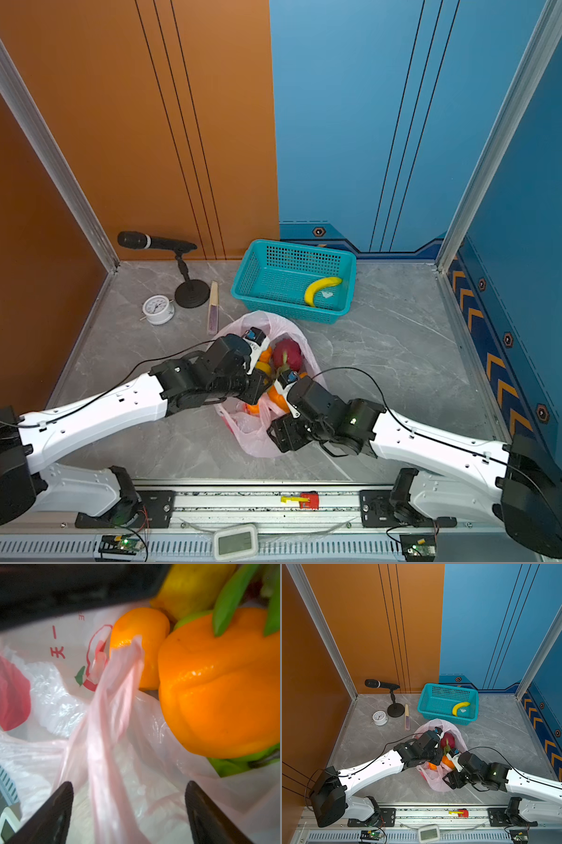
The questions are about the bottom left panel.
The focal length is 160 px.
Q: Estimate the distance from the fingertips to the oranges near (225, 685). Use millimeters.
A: 75 millimeters away.
